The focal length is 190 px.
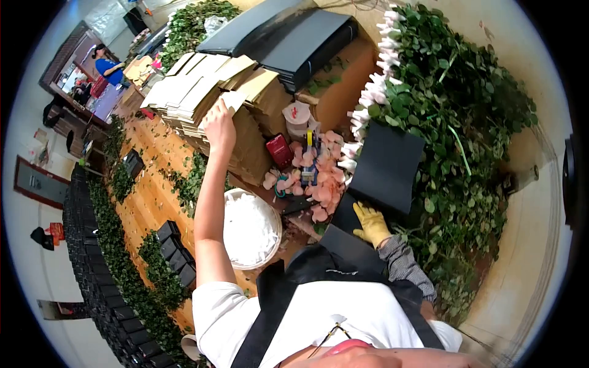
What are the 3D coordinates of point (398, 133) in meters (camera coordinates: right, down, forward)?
(0.370, -0.170, 0.558)

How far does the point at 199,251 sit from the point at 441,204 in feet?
2.799

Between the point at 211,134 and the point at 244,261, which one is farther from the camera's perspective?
the point at 244,261

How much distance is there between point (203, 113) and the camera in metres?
0.500

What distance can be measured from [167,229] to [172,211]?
0.327 metres

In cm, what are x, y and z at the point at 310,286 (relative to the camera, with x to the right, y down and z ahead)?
(3.1, 16.5, 26.5)

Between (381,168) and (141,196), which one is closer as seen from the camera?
(381,168)

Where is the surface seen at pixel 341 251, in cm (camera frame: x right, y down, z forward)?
(14.7, 20.0, 50.4)

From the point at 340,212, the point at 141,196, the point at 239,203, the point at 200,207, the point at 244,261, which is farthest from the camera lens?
the point at 141,196

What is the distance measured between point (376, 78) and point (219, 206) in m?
0.697

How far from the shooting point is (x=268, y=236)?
1.207 metres

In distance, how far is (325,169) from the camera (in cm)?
73.7

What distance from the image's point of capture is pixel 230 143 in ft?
1.400

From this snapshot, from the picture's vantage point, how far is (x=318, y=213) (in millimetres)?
709

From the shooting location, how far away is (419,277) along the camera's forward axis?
367 millimetres

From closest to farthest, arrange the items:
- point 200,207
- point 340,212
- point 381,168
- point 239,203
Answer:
point 200,207 < point 381,168 < point 340,212 < point 239,203

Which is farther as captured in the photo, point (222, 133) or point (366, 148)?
point (366, 148)

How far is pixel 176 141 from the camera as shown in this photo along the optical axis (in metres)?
2.115

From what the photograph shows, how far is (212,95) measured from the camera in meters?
0.512

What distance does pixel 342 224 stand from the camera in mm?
675

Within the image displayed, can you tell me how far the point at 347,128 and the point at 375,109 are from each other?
0.790 feet

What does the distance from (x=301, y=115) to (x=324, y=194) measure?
302 millimetres

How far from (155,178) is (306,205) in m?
2.274
